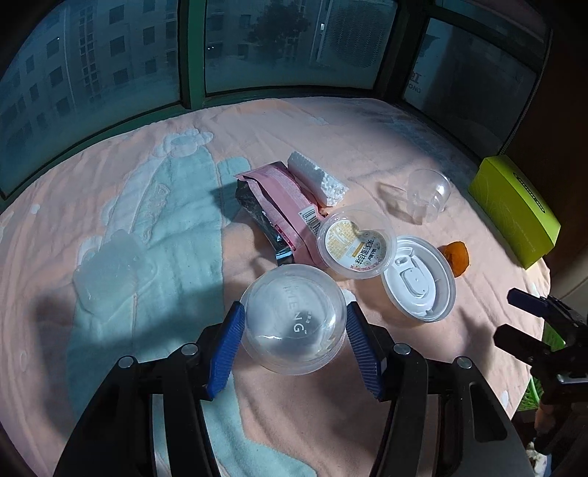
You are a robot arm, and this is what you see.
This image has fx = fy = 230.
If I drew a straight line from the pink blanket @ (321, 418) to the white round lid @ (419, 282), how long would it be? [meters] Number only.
0.155
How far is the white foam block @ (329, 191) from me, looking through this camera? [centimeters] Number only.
20.8
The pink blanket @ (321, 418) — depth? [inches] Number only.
5.2
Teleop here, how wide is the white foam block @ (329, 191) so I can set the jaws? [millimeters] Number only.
23
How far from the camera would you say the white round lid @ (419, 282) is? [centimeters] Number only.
20.0
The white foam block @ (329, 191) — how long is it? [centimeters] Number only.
6.9
